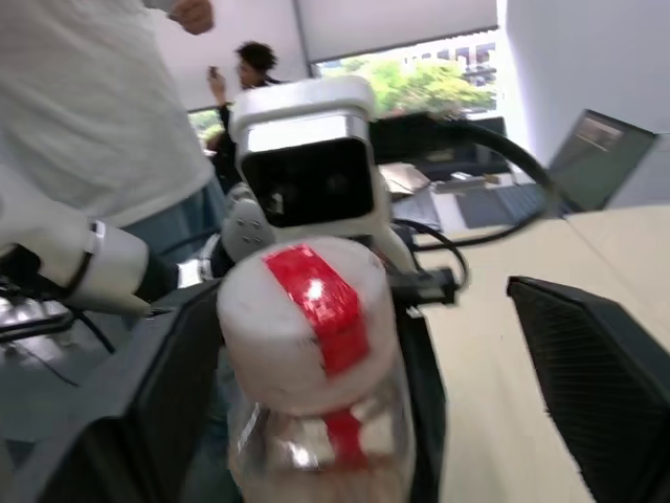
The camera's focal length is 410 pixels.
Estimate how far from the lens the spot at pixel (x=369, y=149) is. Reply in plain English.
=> Around 12.4 cm.
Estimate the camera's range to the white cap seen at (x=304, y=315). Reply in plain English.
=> About 8.1 cm from the camera.
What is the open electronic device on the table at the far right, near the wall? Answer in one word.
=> Laptop
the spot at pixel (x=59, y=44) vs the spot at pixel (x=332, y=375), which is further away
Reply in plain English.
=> The spot at pixel (x=59, y=44) is further away.
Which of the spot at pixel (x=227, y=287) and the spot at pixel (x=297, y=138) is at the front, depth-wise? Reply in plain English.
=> I'd say the spot at pixel (x=227, y=287).
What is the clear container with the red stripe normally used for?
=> It is normally used for holding and storing things.
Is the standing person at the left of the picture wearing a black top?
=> No, that person's top is white.
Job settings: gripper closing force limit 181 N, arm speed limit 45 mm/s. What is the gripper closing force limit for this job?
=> 181 N
